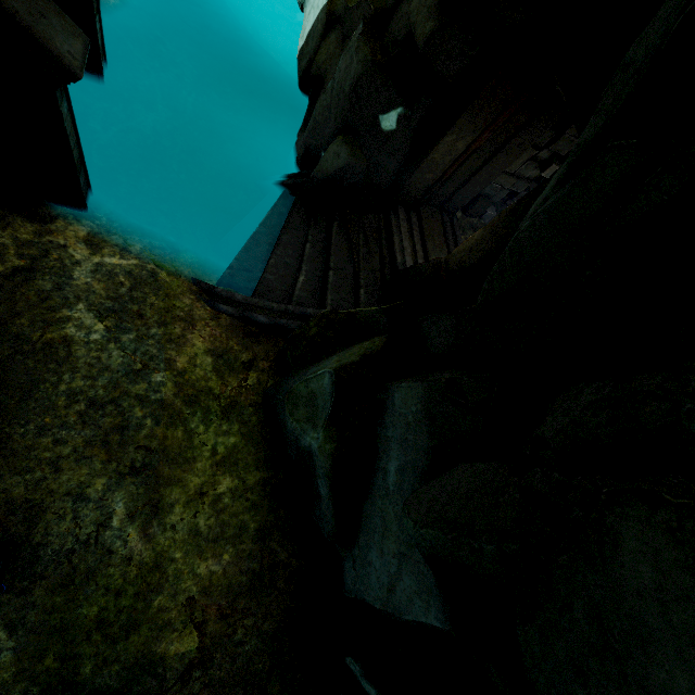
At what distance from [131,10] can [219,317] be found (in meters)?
8.45

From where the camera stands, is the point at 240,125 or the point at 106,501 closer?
the point at 106,501

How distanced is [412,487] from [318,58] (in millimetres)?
9486

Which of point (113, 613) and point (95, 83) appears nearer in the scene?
point (113, 613)

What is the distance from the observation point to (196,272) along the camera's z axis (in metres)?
6.98

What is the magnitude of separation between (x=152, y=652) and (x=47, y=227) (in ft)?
21.4

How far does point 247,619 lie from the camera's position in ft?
15.6

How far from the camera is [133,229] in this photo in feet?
22.3

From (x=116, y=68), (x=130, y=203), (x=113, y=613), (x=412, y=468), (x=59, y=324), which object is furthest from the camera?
(x=116, y=68)

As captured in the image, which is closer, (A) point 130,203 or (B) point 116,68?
(A) point 130,203

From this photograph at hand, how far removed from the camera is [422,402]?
338 centimetres

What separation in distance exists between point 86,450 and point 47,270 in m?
2.91

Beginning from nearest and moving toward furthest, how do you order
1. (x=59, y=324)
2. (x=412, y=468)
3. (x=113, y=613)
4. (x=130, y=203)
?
(x=412, y=468) < (x=113, y=613) < (x=59, y=324) < (x=130, y=203)

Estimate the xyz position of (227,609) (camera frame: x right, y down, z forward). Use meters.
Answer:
(-1.63, 3.56, 4.71)

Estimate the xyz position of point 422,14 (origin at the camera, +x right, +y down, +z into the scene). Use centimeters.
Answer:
(118, -522, 545)

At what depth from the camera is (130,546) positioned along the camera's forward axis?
14.9 ft

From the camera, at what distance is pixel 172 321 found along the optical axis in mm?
6047

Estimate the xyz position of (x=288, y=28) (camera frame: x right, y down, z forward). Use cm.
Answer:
(-199, -1071, 1167)

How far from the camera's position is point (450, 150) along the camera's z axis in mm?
6359

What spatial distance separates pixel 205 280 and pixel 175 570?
4945mm

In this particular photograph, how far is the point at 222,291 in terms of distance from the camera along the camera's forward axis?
6.77 metres

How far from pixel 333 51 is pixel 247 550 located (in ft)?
32.8

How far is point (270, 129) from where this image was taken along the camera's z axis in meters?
9.87
